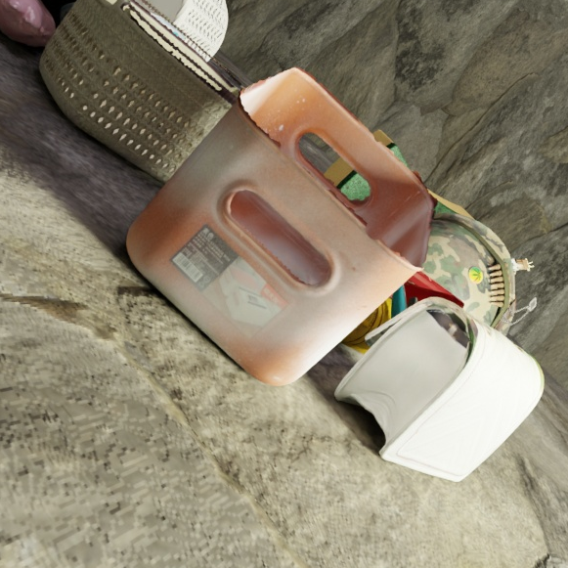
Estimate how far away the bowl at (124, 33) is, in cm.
104.3
